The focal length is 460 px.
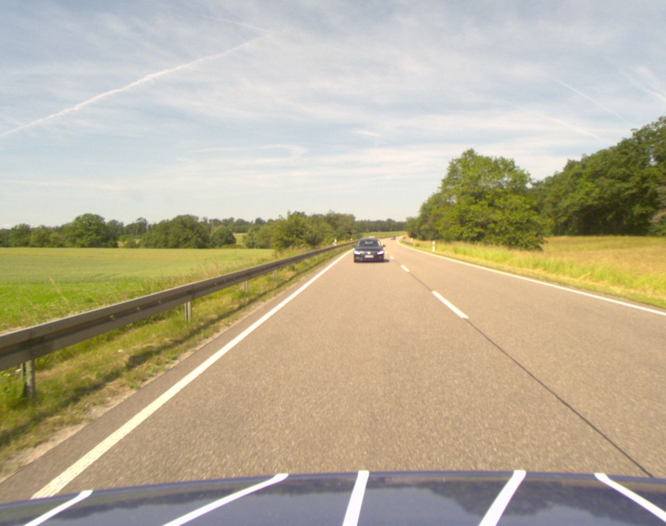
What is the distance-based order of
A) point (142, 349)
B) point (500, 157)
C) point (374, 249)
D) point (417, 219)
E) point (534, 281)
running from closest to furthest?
point (142, 349) → point (534, 281) → point (374, 249) → point (500, 157) → point (417, 219)

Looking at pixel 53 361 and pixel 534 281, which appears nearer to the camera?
pixel 53 361

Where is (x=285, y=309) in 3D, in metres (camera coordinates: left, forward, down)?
(1.04, 10.95, 1.08)

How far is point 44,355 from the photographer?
4872mm

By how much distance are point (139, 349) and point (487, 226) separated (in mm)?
56311

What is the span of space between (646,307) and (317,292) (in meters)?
8.44

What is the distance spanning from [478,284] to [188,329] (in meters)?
9.81

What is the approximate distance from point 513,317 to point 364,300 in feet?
13.0

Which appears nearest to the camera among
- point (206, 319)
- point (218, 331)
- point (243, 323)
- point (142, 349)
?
point (142, 349)

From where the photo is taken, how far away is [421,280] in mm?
16602

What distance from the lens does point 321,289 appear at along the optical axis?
14.9 m

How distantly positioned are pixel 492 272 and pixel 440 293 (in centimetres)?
768

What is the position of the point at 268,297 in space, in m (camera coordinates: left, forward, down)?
(1.69, 12.94, 0.94)

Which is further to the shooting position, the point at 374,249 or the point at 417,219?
the point at 417,219

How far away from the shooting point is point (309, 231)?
53647 millimetres

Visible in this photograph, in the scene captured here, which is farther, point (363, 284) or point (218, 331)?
point (363, 284)

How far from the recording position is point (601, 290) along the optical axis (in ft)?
43.5

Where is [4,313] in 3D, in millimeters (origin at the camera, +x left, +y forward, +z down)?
(16196, 24438, 2455)

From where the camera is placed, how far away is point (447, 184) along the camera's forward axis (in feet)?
205

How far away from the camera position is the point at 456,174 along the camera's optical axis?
62.1 m

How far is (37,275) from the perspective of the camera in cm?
4467

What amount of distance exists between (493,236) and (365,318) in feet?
164

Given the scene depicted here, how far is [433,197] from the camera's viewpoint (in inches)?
2522
